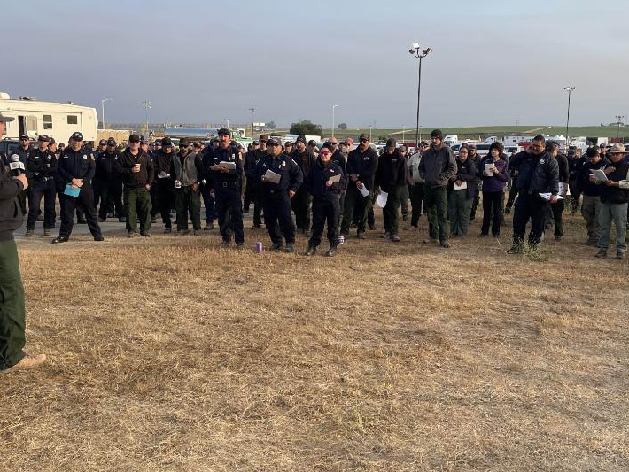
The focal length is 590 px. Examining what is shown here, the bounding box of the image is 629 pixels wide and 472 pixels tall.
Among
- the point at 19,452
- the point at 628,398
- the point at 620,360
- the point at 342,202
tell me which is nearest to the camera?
the point at 19,452

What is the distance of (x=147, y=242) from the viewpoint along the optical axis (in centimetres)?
1090

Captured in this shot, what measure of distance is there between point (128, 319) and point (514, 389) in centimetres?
370

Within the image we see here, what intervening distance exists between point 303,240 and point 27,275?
487 cm

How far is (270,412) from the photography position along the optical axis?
156 inches

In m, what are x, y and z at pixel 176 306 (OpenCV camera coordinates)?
(-1.47, 0.76, 6.42)

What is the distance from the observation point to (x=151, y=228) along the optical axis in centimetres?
1308

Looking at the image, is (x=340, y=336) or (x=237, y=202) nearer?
(x=340, y=336)

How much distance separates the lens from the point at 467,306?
256 inches

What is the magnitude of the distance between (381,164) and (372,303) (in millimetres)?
5196

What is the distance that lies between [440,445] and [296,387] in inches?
48.6

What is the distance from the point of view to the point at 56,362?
15.6ft

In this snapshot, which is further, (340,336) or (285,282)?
(285,282)

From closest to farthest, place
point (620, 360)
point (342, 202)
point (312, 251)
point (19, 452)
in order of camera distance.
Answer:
point (19, 452), point (620, 360), point (312, 251), point (342, 202)

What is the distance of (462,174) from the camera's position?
37.1 ft

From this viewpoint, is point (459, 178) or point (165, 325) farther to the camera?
point (459, 178)

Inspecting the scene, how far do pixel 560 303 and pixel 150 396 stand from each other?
185 inches

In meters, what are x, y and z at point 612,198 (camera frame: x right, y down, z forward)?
(4.72, -0.59, 9.18)

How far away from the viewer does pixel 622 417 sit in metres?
3.84

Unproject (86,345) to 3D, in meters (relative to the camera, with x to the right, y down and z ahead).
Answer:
(-1.95, 0.94, 5.17)

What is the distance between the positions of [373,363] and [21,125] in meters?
30.0

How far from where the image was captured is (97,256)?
30.4ft

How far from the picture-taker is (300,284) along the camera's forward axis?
295 inches
